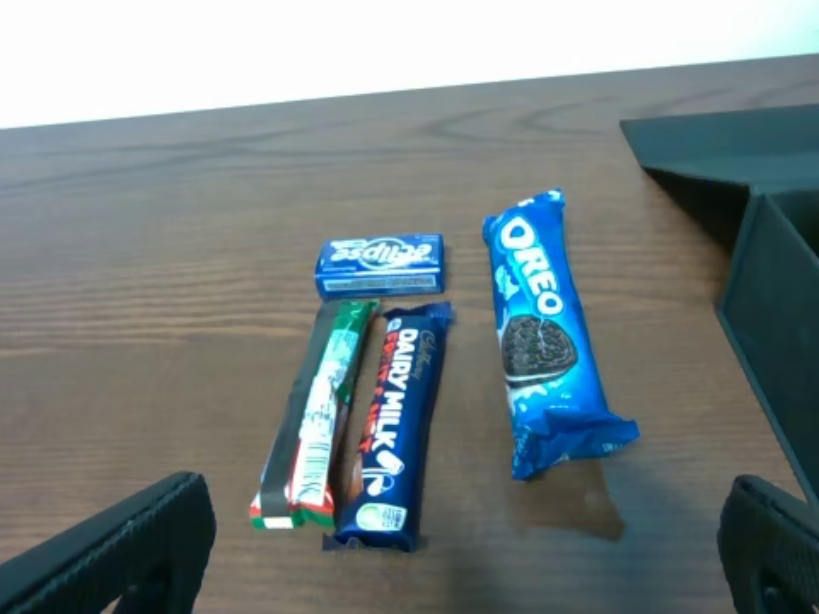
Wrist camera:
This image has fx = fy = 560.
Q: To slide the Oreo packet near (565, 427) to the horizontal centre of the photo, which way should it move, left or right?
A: Left.
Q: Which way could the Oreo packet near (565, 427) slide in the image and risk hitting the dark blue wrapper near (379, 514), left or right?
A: Left.
